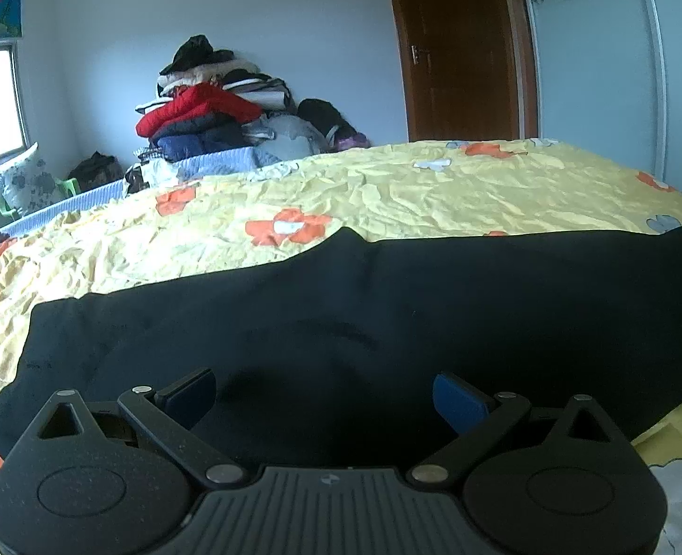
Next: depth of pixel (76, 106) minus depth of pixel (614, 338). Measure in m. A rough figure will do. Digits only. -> 1.8
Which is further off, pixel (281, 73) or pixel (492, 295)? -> pixel (281, 73)
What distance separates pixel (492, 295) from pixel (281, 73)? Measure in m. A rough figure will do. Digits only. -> 2.4
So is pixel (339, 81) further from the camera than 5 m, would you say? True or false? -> false
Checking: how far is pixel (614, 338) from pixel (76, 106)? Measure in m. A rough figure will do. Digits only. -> 3.3
